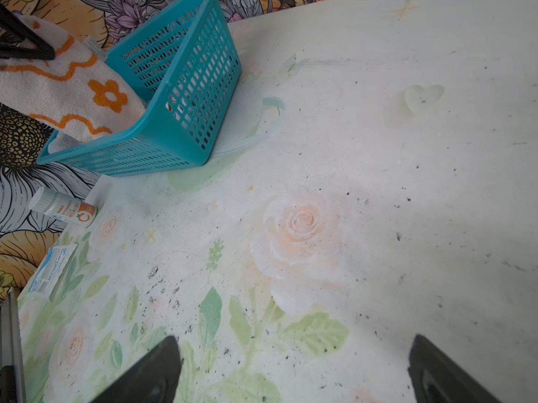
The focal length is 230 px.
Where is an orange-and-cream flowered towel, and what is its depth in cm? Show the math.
Position in the image: (67, 91)
Opposite edges: (43, 121), (90, 51)
Span in the image = √((90 − 43)² + (121 − 51)²) = 84 px
Physical span ≈ 11.7 cm
Distance from the camera = focal length × physical span ÷ span in the image = 230 × 11.7 ÷ 84 = 32.0 cm
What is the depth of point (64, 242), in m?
0.477
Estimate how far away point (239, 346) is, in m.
0.209
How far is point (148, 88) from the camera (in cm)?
51.9
